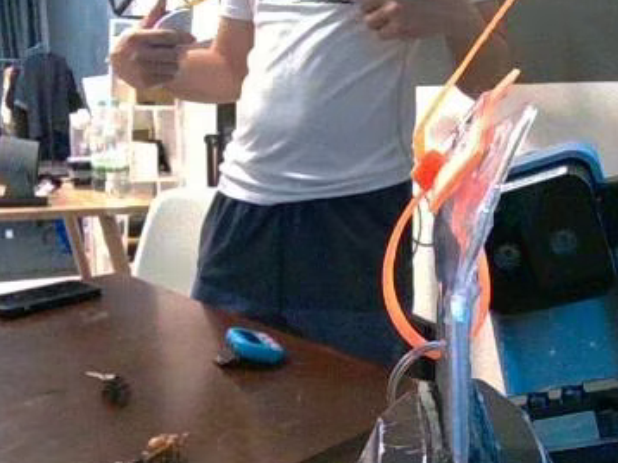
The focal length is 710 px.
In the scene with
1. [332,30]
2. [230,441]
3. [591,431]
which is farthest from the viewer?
[332,30]

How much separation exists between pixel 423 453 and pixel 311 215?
0.94m

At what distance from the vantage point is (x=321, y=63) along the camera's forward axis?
98.9cm

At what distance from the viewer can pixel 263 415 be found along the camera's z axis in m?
0.67

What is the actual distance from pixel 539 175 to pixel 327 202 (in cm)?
81.0

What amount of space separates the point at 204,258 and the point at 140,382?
0.34 meters

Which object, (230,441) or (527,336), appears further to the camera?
(230,441)

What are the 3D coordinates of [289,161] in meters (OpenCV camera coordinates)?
(-0.026, -0.100, 1.012)

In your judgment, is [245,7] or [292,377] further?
[245,7]

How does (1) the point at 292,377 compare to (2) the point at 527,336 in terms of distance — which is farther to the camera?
(1) the point at 292,377

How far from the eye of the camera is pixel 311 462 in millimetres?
581

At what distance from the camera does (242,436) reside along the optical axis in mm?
622

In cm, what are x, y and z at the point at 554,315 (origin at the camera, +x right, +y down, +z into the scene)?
(7.6, 2.6, 21.0)

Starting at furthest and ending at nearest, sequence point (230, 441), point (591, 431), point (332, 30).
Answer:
point (332, 30) → point (230, 441) → point (591, 431)

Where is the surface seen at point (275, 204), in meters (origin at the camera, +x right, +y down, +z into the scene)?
(-0.046, -0.038, 1.026)

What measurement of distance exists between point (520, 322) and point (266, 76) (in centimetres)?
85.9

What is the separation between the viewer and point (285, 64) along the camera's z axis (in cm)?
100.6

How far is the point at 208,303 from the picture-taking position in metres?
1.08

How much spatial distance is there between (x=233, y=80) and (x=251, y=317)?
0.38 meters

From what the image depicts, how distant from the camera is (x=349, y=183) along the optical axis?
1.00 metres

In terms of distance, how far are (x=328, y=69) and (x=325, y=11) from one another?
0.08m

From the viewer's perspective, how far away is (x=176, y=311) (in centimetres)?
102.5

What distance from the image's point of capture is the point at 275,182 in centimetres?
102.0
